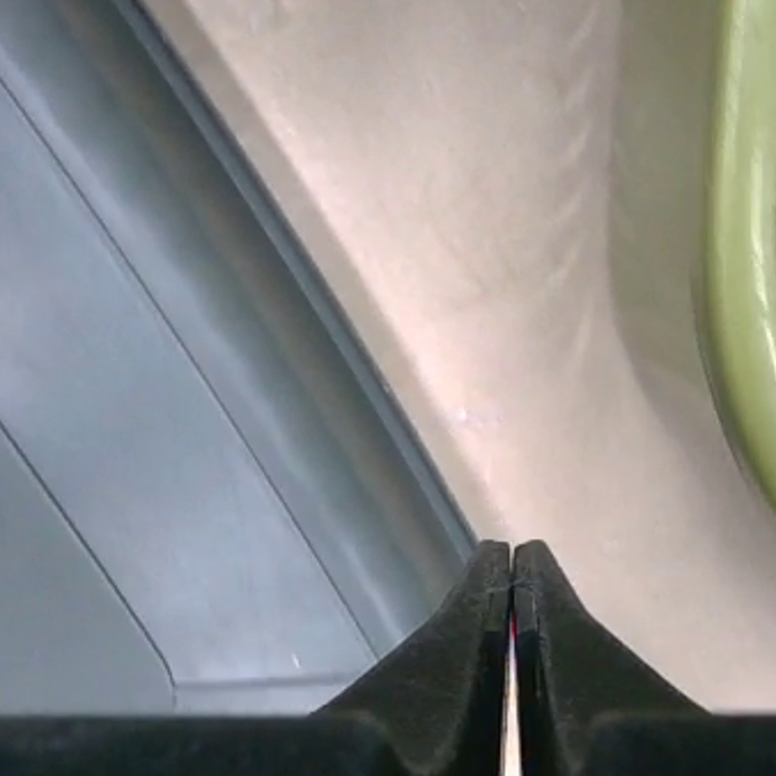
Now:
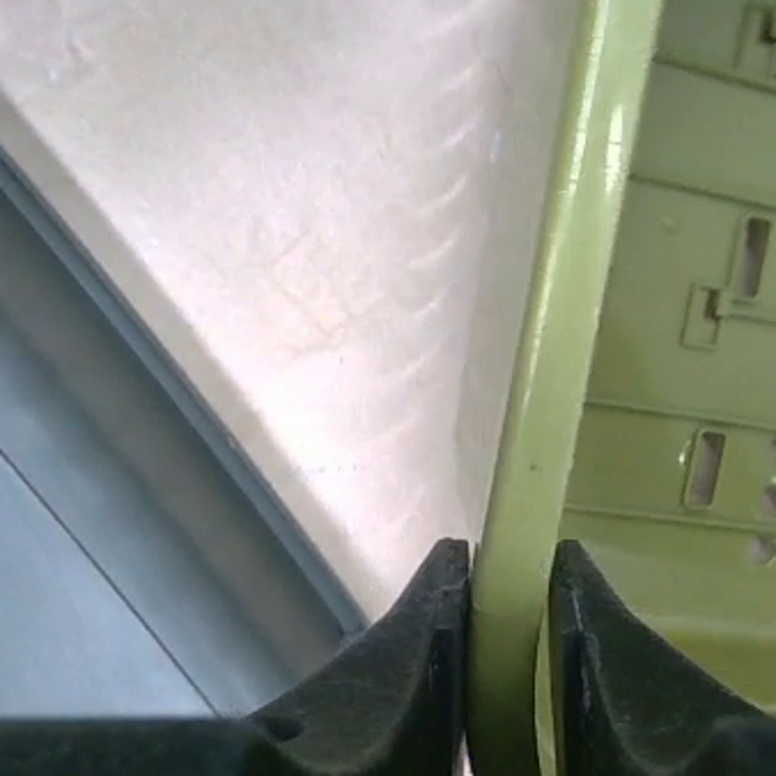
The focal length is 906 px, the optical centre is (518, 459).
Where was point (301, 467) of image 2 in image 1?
[448, 416]
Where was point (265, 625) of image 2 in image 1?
[414, 560]
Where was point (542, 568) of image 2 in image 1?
moved
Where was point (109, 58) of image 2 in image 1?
[307, 9]
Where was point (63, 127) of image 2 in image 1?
[258, 72]
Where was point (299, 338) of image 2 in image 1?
[458, 291]
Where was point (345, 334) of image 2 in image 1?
[502, 291]
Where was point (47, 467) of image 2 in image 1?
[235, 387]
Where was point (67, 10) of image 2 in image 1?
out of view
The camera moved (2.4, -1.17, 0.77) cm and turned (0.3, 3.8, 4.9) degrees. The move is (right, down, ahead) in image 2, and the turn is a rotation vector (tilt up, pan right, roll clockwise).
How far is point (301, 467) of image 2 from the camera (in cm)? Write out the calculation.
In image 1: (448, 416)
Lens distortion: small
Corrected for the turn = (448, 416) rotated by (-0.3, -3.8, -4.9) degrees = (384, 429)
Parallax in x = 384 − 301 = 83 px
Pixels from centre = 384 − 518 = -134 px
Depth = (focal length × move right − pixels from centre × move ahead) / parallax = (906 × 2.4 − (-134) × 0.77) / 83 = (2174.4 − (-103.18)) / 83 = 2277.58 / 83 = 27.4 cm
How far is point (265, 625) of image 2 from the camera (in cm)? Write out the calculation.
In image 1: (414, 560)
Lens distortion: small
Corrected for the turn = (414, 560) rotated by (-0.3, -3.8, -4.9) degrees = (362, 577)
Parallax in x = 362 − 265 = 97 px
Pixels from centre = 362 − 518 = -156 px
Depth = (focal length × move right − pixels from centre × move ahead) / parallax = (906 × 2.4 − (-156) × 0.77) / 97 = (2174.4 − (-120.12)) / 97 = 2294.52 / 97 = 23.7 cm
